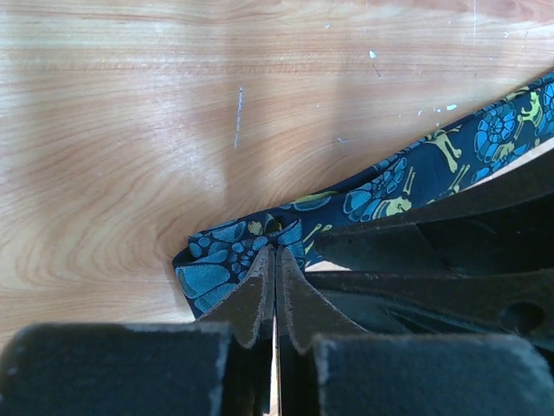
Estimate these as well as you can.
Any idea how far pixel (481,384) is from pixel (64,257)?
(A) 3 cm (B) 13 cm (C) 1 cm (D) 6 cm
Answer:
B
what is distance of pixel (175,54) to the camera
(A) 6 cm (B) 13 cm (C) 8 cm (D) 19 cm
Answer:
B
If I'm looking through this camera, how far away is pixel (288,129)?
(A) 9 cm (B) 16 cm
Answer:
B
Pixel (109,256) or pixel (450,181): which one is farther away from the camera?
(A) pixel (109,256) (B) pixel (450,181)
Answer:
B
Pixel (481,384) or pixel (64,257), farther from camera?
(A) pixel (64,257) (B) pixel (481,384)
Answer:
A
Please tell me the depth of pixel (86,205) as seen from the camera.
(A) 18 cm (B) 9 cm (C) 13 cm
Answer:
C
